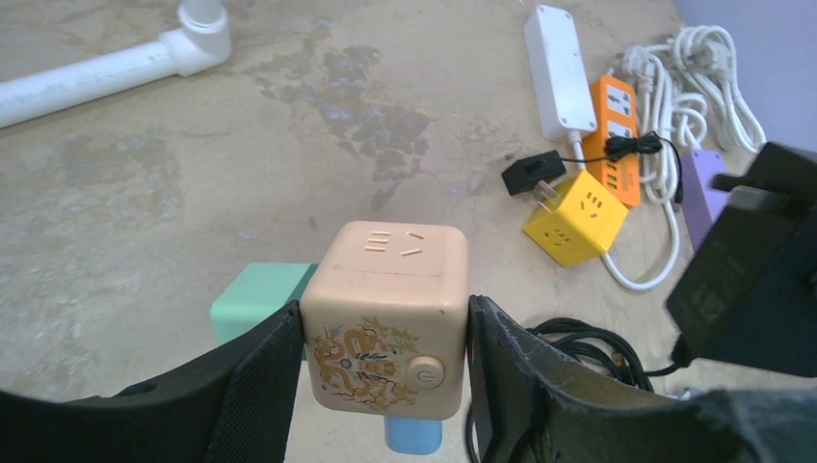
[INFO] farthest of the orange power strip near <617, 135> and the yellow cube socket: orange power strip
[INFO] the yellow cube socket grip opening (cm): 7.6
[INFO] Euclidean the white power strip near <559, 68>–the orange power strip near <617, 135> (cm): 9.5
